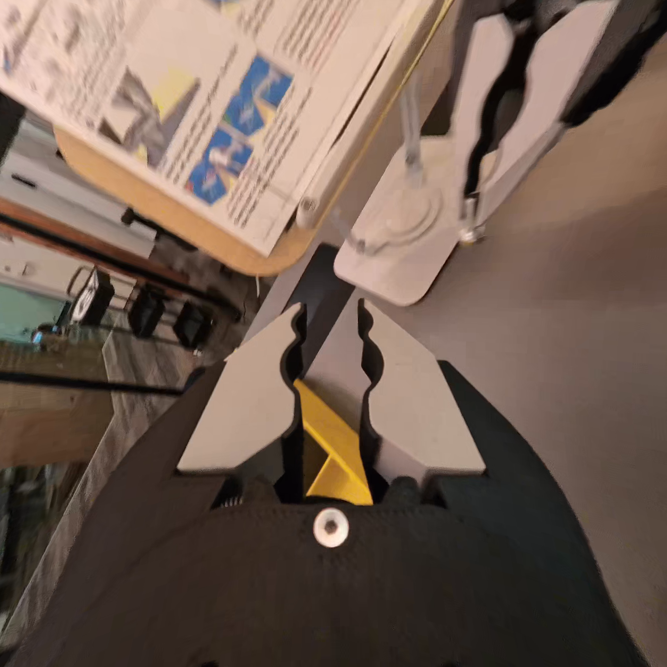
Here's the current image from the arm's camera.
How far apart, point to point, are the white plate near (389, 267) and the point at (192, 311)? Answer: 199.0 cm
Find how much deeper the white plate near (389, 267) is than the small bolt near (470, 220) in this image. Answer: 17.7 cm
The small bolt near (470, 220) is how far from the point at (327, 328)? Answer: 25.6 cm
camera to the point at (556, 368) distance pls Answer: 24.4 cm
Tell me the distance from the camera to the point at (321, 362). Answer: 40.7 cm
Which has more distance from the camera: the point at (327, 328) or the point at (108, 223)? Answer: the point at (108, 223)
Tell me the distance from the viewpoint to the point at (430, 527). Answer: 4.9 cm
